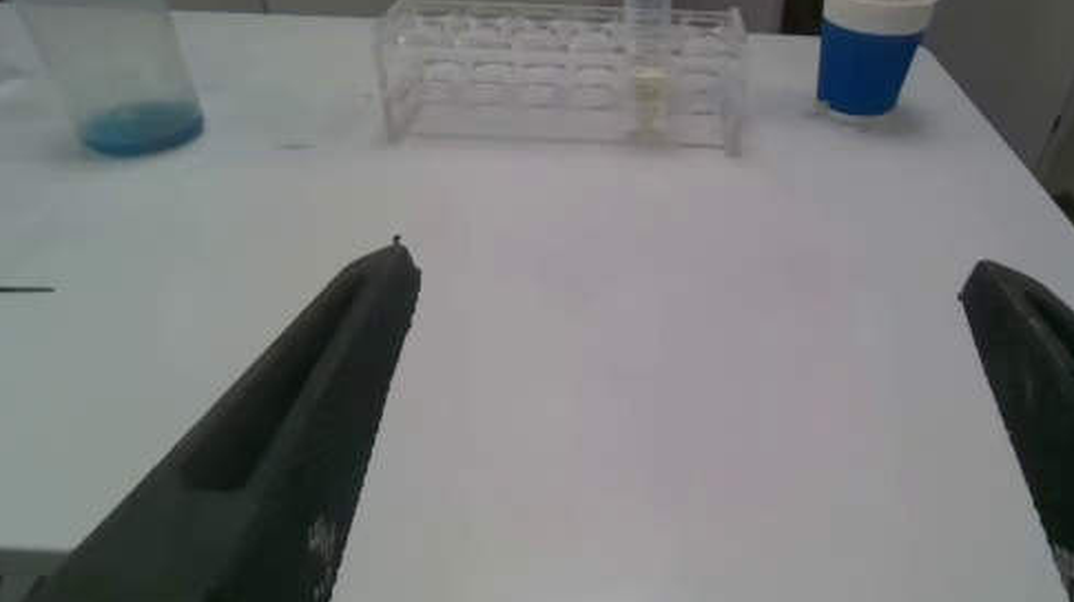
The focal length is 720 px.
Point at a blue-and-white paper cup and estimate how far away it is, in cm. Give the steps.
Location: (873, 25)
Edge pixels: (822, 29), (910, 58)
Size in pixels = √((910 − 822)² + (58 − 29)²) = 93 px
Real size ≈ 6.4 cm
Depth = focal length × real size / size in pixels = 720 × 6.4 / 93 = 49.5 cm
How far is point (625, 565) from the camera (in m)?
0.251
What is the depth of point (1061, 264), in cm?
39.9
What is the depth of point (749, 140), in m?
0.502
